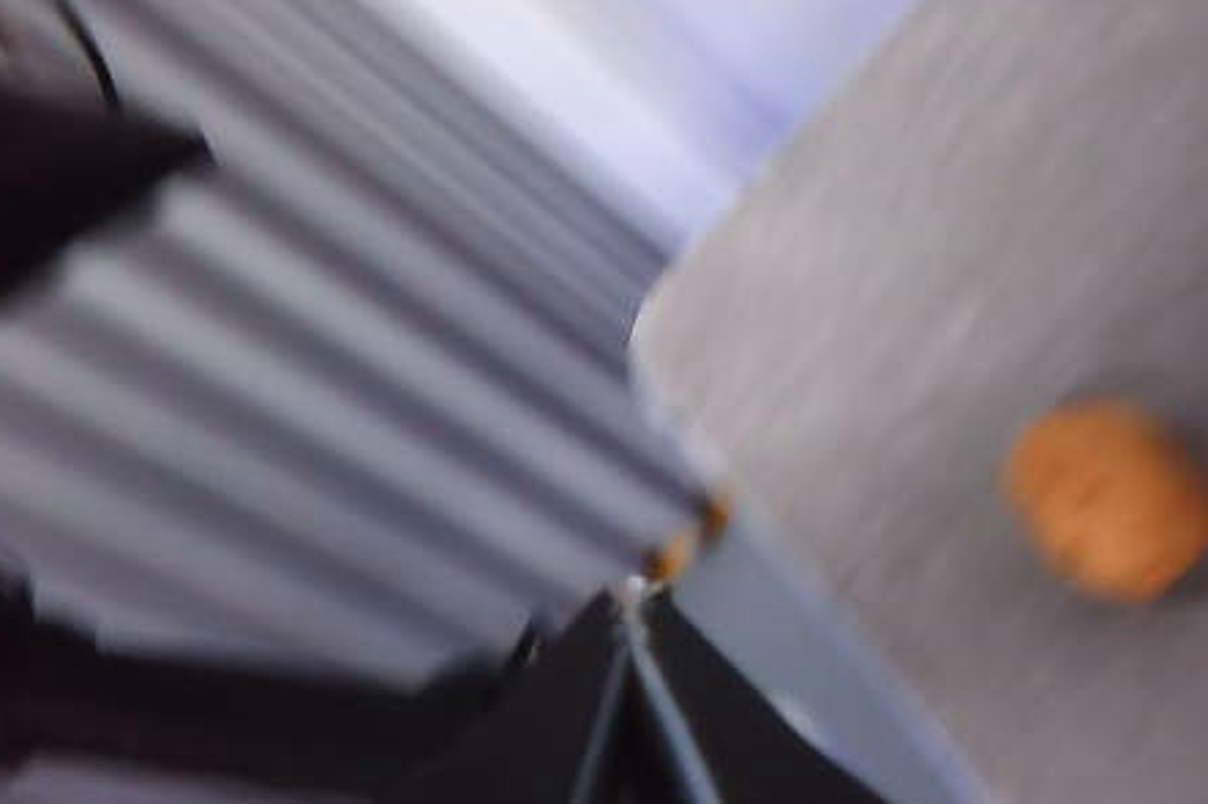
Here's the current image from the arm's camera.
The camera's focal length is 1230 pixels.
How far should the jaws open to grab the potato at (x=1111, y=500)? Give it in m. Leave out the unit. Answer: 0.080
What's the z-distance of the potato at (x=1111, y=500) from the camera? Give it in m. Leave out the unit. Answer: 0.454
